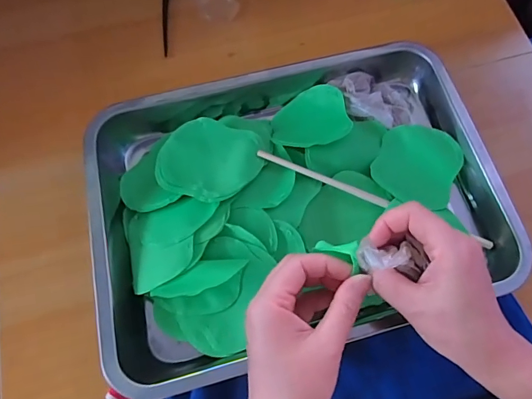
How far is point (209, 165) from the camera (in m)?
0.374
